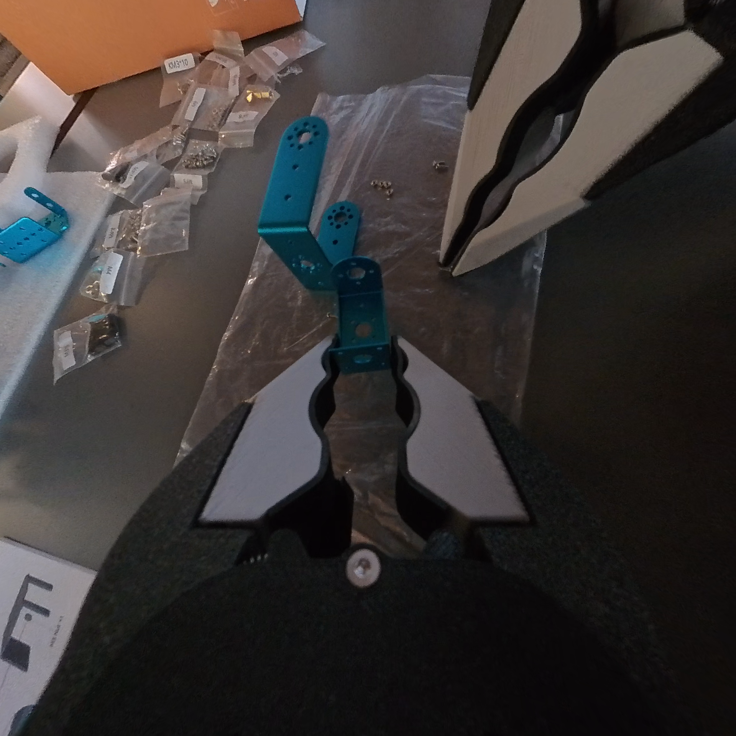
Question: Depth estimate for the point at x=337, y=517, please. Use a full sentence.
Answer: Judging by eye, the point at x=337, y=517 is 0.148 m from the camera.

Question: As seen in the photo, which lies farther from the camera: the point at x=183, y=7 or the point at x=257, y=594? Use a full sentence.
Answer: Between the point at x=183, y=7 and the point at x=257, y=594, the greater distance from the camera belongs to the point at x=183, y=7.

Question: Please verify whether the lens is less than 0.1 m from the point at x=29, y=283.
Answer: nope

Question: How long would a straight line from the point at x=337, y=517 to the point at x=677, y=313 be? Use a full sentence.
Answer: The real-world distance between the point at x=337, y=517 and the point at x=677, y=313 is approximately 0.182 m.

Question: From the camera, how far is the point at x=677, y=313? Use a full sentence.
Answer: The range from the camera to the point at x=677, y=313 is 0.140 m.

